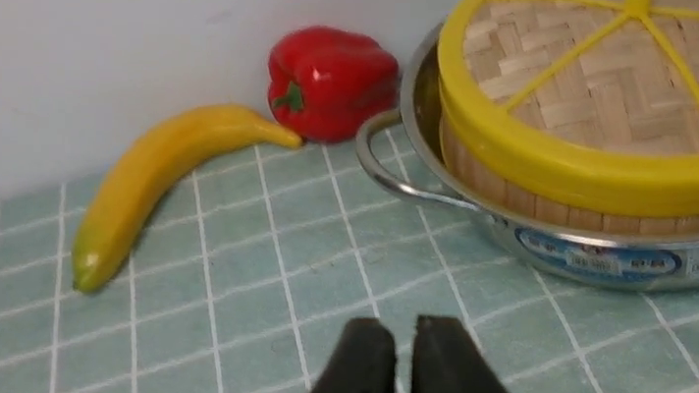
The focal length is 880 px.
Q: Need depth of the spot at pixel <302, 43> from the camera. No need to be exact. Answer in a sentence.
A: From where the picture was taken, the spot at pixel <302, 43> is about 616 mm away.
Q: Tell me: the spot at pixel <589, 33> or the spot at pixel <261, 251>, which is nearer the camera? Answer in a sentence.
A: Looking at the spot at pixel <589, 33> and the spot at pixel <261, 251>, the camera sits closer to the spot at pixel <589, 33>.
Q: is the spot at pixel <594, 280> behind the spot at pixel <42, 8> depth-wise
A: No
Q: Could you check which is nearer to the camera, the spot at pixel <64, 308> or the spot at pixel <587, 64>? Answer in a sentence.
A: Of the spot at pixel <64, 308> and the spot at pixel <587, 64>, nearest the camera position is the spot at pixel <587, 64>.
